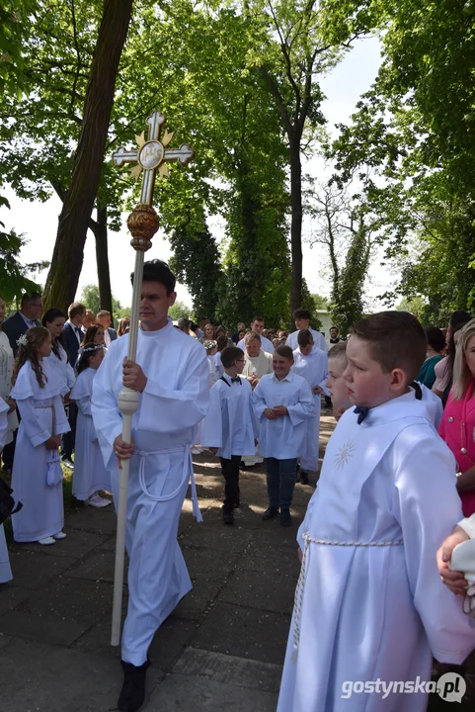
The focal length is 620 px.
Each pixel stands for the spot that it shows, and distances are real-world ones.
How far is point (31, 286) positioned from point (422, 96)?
8510 mm

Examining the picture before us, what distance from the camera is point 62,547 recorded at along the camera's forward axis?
5414mm

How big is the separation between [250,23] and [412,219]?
13145 mm

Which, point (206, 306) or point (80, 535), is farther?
point (206, 306)

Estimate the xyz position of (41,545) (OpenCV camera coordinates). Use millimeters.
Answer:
(-1714, 1658, 5441)

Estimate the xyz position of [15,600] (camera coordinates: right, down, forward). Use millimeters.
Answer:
(-1544, 1698, 4312)

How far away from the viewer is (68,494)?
6.78 metres

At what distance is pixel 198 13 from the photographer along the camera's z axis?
18.1m

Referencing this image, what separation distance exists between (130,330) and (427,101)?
9304 mm

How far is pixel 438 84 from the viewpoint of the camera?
34.2 ft

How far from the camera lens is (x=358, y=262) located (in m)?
34.7

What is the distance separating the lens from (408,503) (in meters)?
1.97

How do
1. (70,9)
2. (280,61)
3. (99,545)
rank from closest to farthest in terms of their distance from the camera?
1. (99,545)
2. (70,9)
3. (280,61)

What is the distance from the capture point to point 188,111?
65.7ft

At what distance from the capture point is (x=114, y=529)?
5.87 metres

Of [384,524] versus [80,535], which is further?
[80,535]

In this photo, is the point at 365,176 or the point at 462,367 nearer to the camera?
the point at 462,367

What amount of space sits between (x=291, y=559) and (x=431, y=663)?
3.13 metres

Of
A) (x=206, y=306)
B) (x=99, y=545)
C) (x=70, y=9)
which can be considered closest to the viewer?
(x=99, y=545)

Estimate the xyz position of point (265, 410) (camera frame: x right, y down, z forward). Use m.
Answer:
(0.28, 0.56, 6.39)

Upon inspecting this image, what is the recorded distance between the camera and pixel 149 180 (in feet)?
12.3

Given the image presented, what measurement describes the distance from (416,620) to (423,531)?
38 cm

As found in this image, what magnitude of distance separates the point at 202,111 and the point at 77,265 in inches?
563
